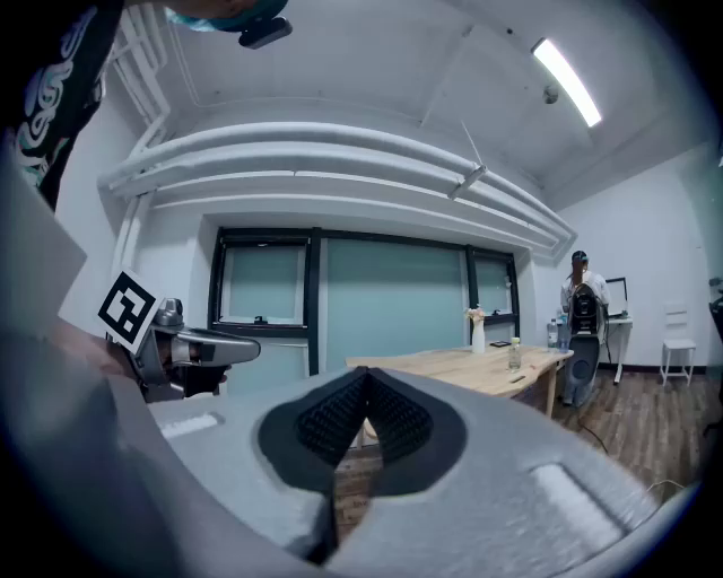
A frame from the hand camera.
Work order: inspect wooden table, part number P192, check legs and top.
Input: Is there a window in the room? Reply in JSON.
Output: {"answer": "yes"}
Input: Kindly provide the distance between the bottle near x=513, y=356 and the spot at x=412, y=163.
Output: 1.31 m
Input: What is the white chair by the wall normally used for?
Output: Sitting on
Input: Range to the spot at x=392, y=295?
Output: 1.58 m
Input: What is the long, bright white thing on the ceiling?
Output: It is a ceiling light.
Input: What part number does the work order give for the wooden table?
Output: The part number given is P192.
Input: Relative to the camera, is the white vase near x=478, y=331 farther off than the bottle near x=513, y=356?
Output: Yes
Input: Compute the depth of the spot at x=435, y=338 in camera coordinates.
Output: 1.63 m
